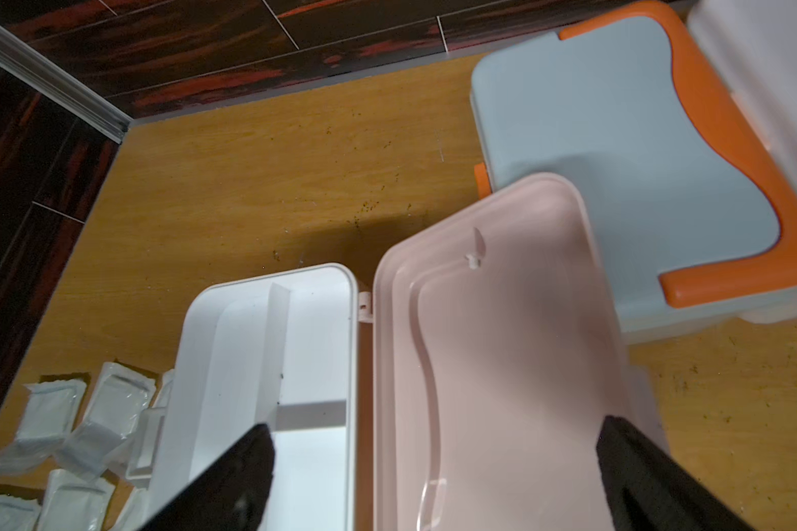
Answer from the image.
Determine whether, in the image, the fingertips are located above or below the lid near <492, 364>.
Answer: below
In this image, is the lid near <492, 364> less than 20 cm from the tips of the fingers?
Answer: yep
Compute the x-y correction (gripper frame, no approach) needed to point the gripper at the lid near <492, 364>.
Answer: right by 3.4 cm, down by 5.7 cm
